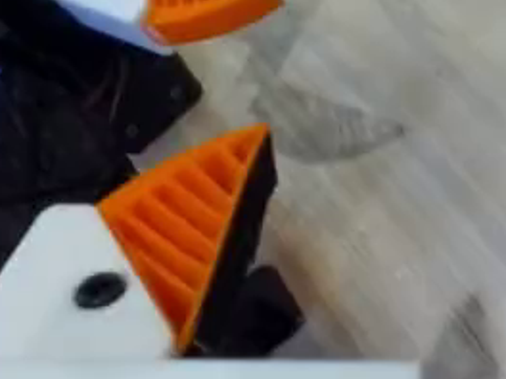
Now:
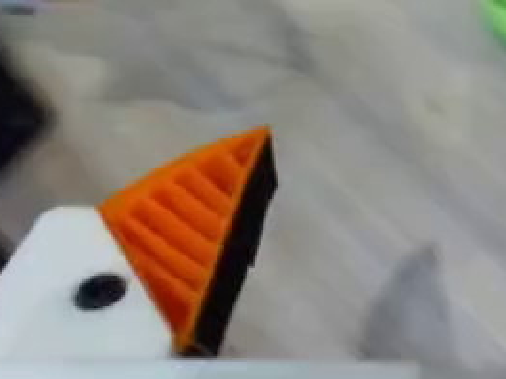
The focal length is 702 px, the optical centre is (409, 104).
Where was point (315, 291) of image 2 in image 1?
[433, 274]
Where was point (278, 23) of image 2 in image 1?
[407, 20]
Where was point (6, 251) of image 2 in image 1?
hidden
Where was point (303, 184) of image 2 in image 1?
[426, 172]
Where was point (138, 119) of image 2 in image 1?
[273, 104]
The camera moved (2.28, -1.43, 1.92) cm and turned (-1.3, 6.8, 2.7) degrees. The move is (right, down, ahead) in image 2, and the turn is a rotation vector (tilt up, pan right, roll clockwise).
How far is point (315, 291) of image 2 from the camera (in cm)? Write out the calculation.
Same point in image 1: (433, 274)
Lens distortion: small
Without the rotation = (433, 274) rotated by (1.3, -6.8, -2.7) degrees = (357, 258)
Disparity in x = 357 − 315 = 42 px
Pixels from centre = 357 − 409 = -52 px
Depth = (focal length × move right − pixels from centre × move ahead) ÷ disparity = (702 × 2.28 − (-52) × 1.92) ÷ 42 = (1600.56 − (-99.84)) ÷ 42 = 1700.4 ÷ 42 = 40.5 cm
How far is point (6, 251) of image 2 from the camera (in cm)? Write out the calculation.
Same point in image 1: hidden, so can't triangulate
Depth ≈ 43.9 cm
